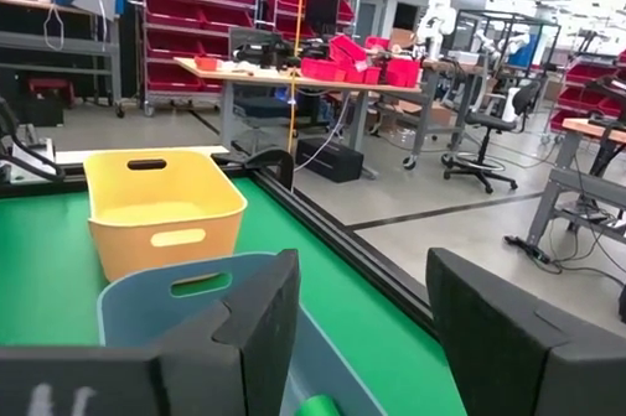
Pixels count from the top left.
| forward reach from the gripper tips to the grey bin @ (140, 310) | 12.7 centimeters |
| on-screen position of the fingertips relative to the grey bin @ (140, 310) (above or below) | above |
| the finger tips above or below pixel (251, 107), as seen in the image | below |
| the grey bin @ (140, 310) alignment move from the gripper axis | 13.3 centimeters to the left / 11.0 centimeters down |
